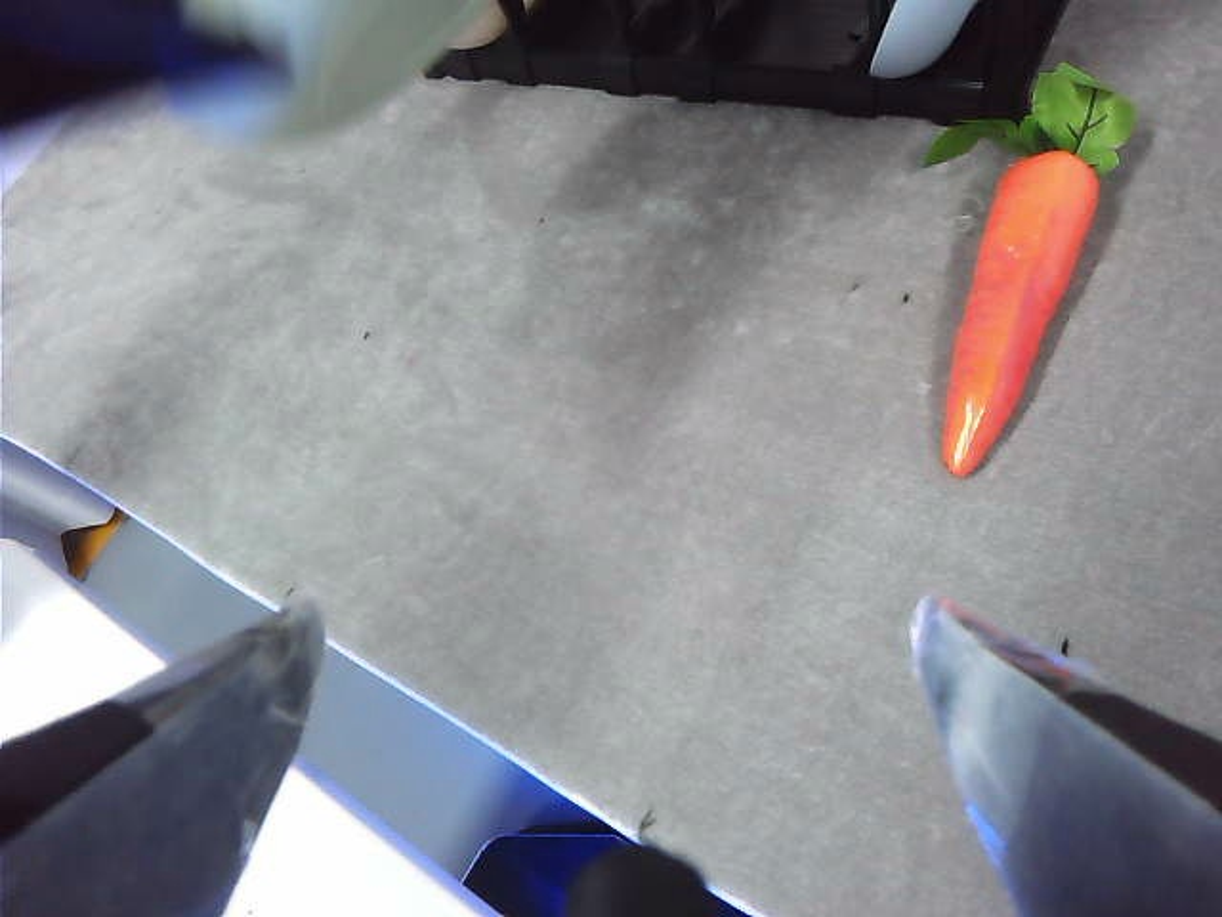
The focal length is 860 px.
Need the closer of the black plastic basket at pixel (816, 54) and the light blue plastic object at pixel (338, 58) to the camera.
light blue plastic object

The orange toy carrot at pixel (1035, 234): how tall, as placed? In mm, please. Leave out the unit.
38

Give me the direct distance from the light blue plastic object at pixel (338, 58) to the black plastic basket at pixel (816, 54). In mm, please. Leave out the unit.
305

